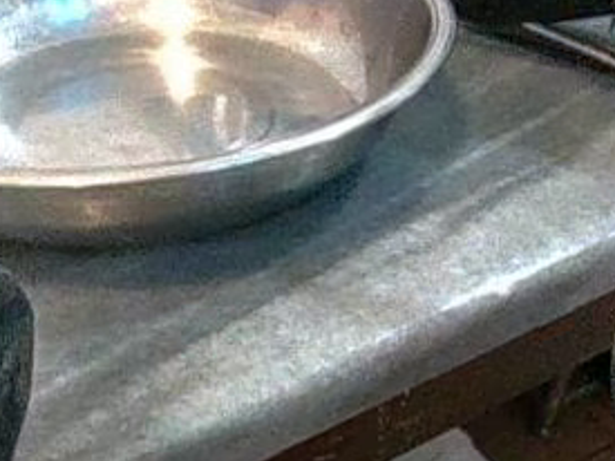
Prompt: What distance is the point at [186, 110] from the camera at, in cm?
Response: 24.0 cm

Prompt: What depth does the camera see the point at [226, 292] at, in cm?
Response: 18.1 cm

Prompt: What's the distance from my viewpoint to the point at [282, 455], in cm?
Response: 17.1 cm

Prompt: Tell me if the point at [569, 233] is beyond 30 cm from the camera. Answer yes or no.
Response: No

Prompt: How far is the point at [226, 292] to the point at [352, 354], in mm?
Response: 29 mm

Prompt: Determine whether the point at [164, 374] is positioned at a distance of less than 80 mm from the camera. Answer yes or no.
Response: No

